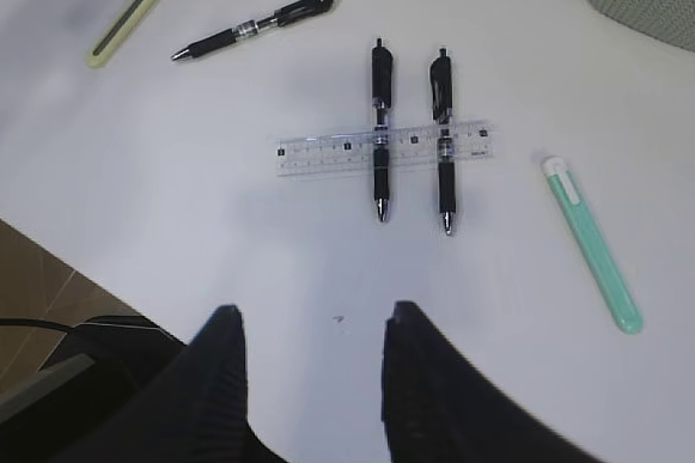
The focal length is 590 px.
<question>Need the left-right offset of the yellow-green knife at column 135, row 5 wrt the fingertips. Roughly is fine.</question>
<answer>The horizontal offset in the image from the tool tip to the yellow-green knife at column 135, row 5 is 14 cm left.</answer>
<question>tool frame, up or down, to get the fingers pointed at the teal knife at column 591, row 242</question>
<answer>For pointing at the teal knife at column 591, row 242, the required vertical shift in gripper coordinates is down.</answer>
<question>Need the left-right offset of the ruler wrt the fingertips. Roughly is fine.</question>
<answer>The arm's lateral step to align the jaws with the ruler is 6 cm right.</answer>
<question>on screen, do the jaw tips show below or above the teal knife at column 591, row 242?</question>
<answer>In the photo, the jaw tips are below the teal knife at column 591, row 242.</answer>
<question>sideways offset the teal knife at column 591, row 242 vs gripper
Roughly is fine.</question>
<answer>In the left-right direction, the teal knife at column 591, row 242 is displaced from the claw by 20 cm right.</answer>
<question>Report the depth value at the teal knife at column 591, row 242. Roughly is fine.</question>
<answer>The z-distance from the camera to the teal knife at column 591, row 242 is 41 cm.</answer>
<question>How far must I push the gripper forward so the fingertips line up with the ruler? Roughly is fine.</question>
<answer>The forward offset of the ruler from the gripper's fingertips along the tool axis is 31 cm.</answer>
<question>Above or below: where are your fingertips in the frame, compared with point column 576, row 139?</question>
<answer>In the frame, the fingertips are below point column 576, row 139.</answer>
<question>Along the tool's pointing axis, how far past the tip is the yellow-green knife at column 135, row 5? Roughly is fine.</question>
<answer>Along the gripper's pointing direction, the yellow-green knife at column 135, row 5 lies ahead of the fingertips by 42 cm.</answer>
